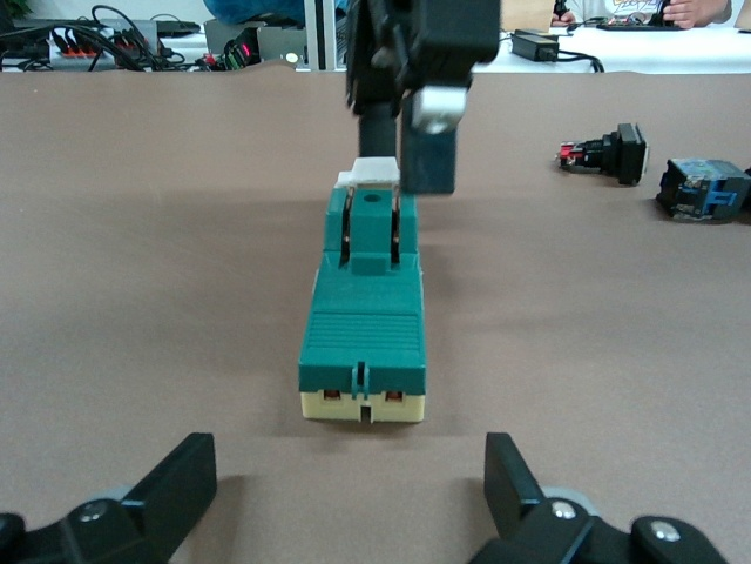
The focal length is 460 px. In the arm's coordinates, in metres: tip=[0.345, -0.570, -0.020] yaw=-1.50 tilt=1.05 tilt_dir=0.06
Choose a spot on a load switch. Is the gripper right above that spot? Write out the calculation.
Load switch: at (364, 317)
Going straight down, the gripper lands at: (350, 459)
Error right in the image ≈ 0.004 m
Error up in the image ≈ 0.032 m
Image right, in the arm's axes = (cos(yaw), sin(yaw)) = (cos(-1.50), sin(-1.50)) = (0.071, -0.997)
Image up, in the arm's axes = (-sin(yaw), cos(yaw)) = (0.997, 0.071)
Move = error right × image right + error up × image up = 0.004 × (0.071, -0.997) + 0.032 × (0.997, 0.071) = (0.032, -0.002) m
Target = tip + move = (0.345, -0.570) + (0.032, -0.002) = (0.377, -0.572) m
Distance to move = √(0.032² + (-0.002)²) = 0.032 m
Lined up (within 0.02 m)? 0.032 ≥ 0.02, so no
